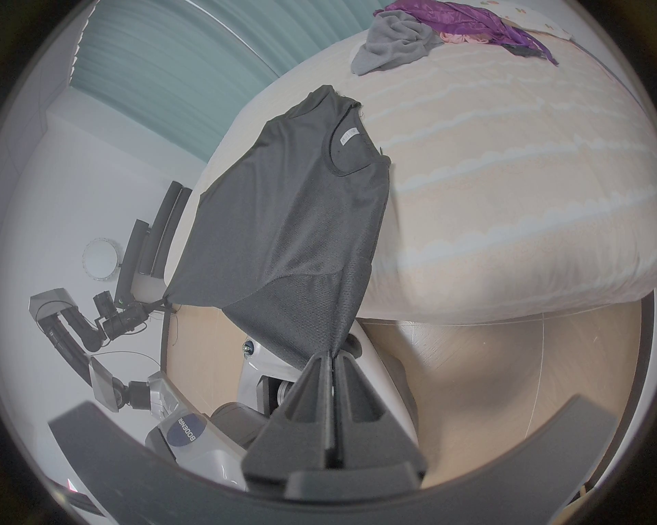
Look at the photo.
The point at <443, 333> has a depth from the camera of 45.7 cm.
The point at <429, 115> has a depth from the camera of 17.1 cm.
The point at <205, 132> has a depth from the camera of 153.6 cm.
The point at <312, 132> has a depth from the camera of 26.7 cm.
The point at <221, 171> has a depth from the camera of 55.9 cm.
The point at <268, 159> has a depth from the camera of 32.4 cm.
